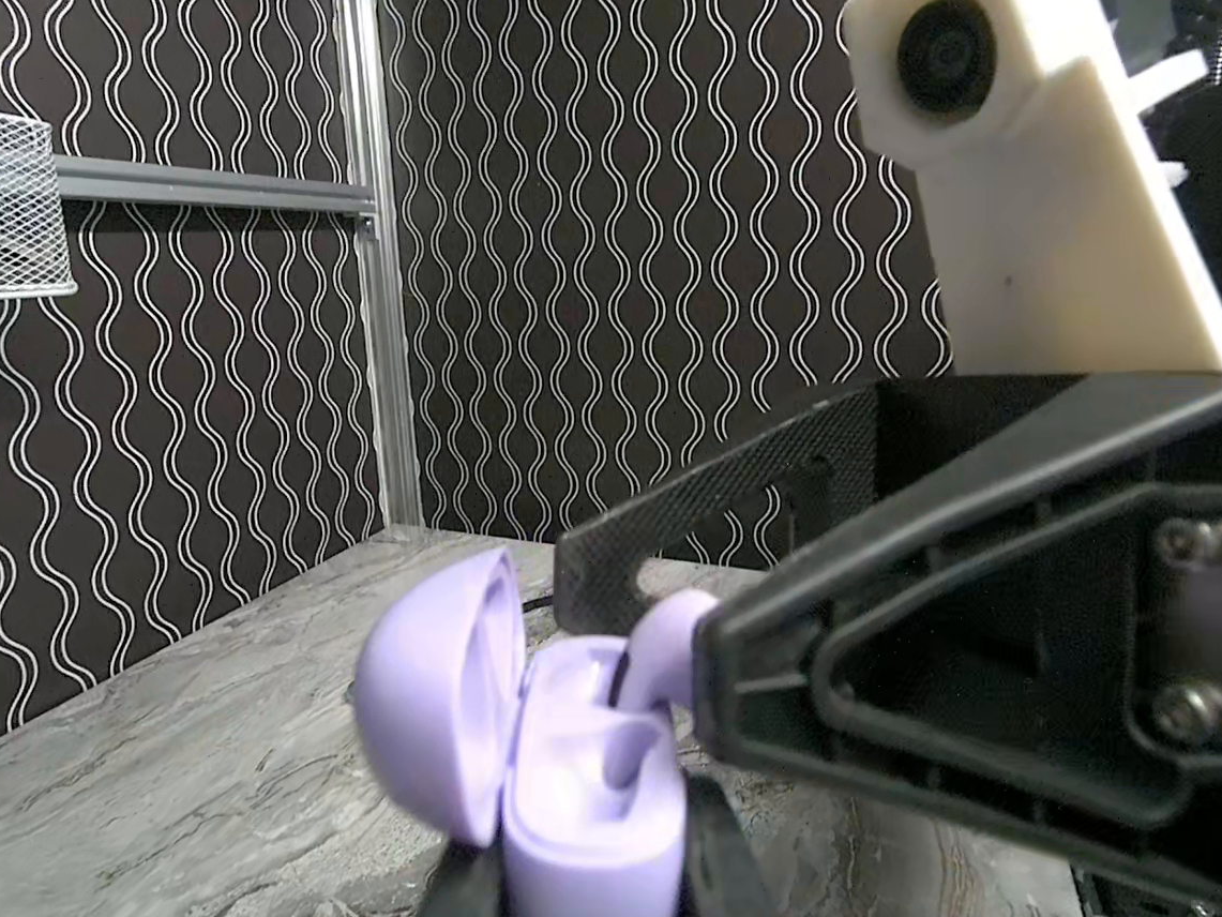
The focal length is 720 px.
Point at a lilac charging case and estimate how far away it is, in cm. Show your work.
Pixel: (503, 751)
Endpoints: (372, 767), (685, 804)
Span in pixels = √((685 − 372)² + (804 − 767)²) = 315 px
Actual span ≈ 3.5 cm
Depth = focal length × actual span / span in pixels = 720 × 3.5 / 315 = 8.0 cm
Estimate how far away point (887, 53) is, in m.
0.135
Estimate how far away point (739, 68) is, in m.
0.711
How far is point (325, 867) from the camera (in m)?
0.413
